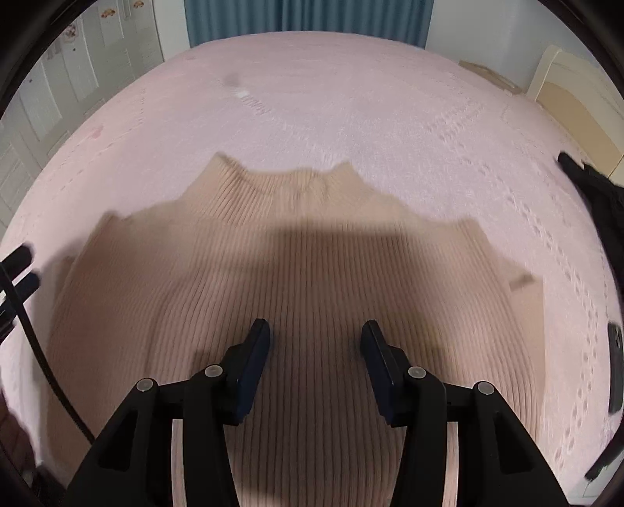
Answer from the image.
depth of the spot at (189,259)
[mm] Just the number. 148
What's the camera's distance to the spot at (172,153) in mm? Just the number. 228
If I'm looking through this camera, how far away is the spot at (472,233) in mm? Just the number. 171
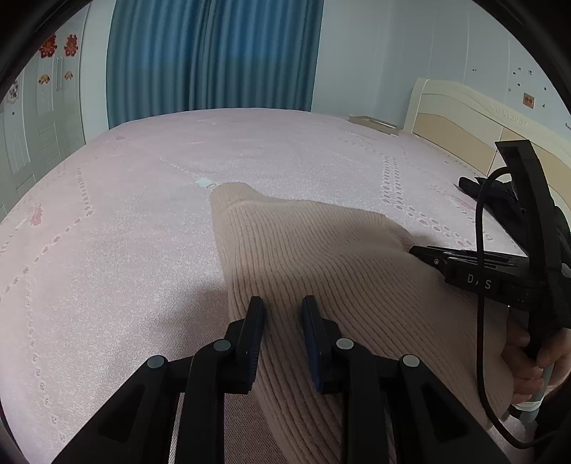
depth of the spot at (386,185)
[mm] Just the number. 399
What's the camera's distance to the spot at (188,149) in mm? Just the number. 451
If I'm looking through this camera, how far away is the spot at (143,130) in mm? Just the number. 671
